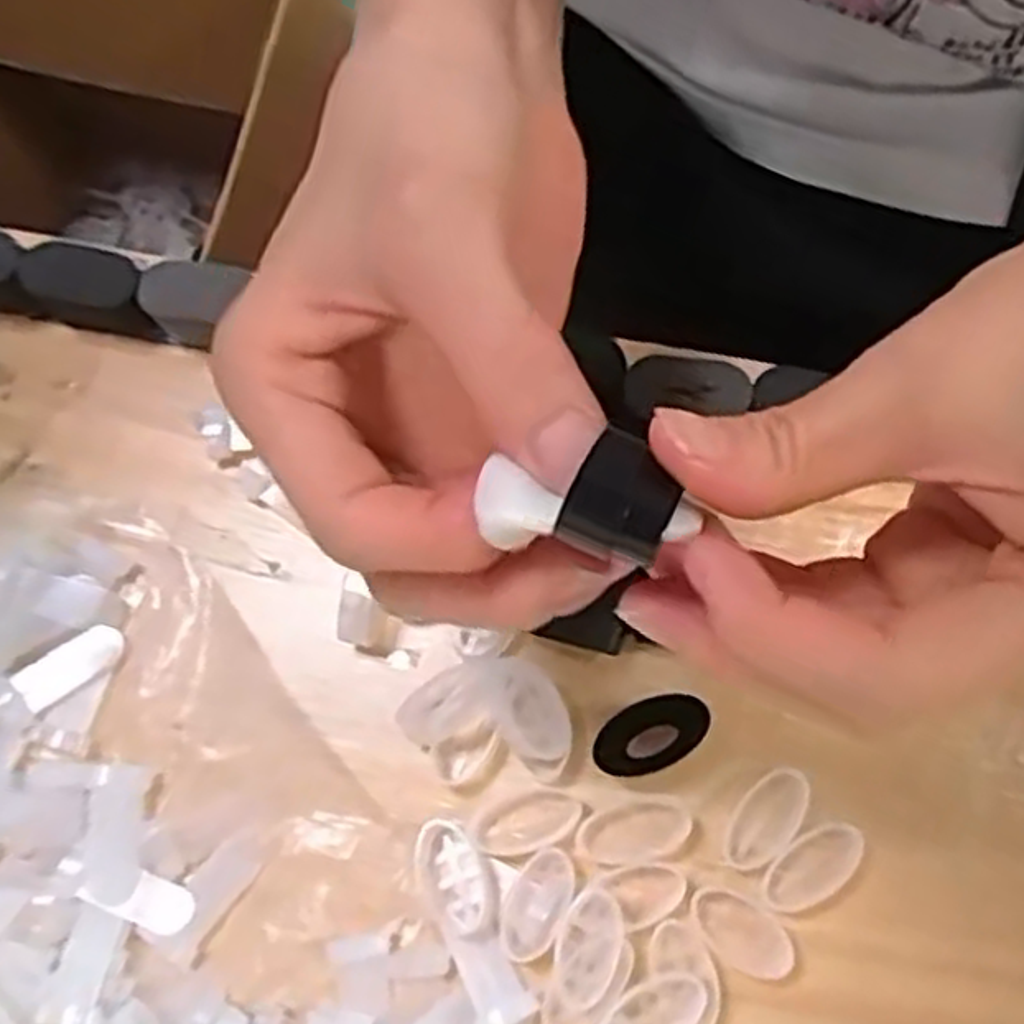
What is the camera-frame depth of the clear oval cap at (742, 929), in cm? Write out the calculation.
Edges: (689, 908), (796, 962)
Physical size parallel to the image plane ≈ 3.4 cm
Apparent size = √((796 − 689)² + (962 − 908)²) = 120 px
Focal length ≈ 1040 px
Distance from the camera = focal length × physical size / apparent size = 1040 × 3.4 / 120 = 29.5 cm
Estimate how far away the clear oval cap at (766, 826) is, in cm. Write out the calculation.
Edges: (804, 775), (727, 865)
Physical size parallel to the image plane ≈ 3.4 cm
Apparent size = √((804 − 727)² + (865 − 775)²) = 118 px
Distance from the camera = focal length × physical size / apparent size = 1040 × 3.4 / 118 = 30.0 cm
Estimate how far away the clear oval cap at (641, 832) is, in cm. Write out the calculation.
Edges: (575, 840), (694, 826)
Physical size parallel to the image plane ≈ 3.5 cm
Apparent size = √((694 − 575)² + (840 − 826)²) = 120 px
Distance from the camera = focal length × physical size / apparent size = 1040 × 3.5 / 120 = 30.3 cm
